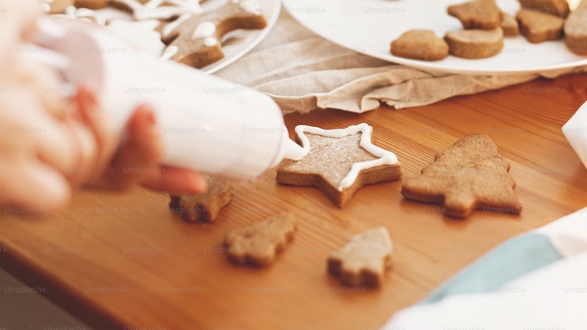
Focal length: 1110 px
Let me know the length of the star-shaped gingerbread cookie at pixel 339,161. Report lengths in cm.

Best guess, 6.3 centimetres.

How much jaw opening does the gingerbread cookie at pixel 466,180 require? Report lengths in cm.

Approximately 5.6 centimetres.

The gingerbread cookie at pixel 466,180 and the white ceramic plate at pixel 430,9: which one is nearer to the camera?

The gingerbread cookie, it seems.

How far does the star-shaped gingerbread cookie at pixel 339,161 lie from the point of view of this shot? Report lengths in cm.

About 59.0 centimetres from the camera.

